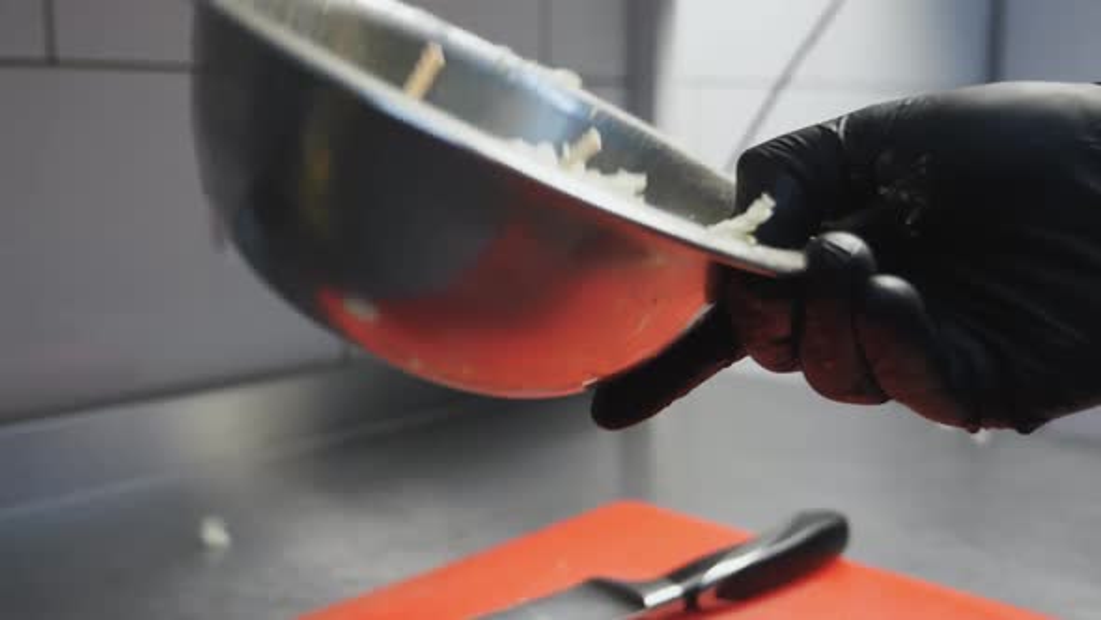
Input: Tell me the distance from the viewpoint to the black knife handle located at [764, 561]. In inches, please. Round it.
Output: 32 inches or so.
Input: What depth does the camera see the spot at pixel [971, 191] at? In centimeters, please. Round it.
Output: Somewhere near 65 centimeters.
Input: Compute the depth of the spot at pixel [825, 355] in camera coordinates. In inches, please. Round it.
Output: The spot at pixel [825, 355] sits about 24 inches away.
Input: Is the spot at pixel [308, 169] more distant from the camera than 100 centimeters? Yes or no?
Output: No
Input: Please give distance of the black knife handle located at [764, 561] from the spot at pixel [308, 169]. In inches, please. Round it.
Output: Roughly 16 inches in a straight line.
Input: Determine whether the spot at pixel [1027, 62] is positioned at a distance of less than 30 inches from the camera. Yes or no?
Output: No
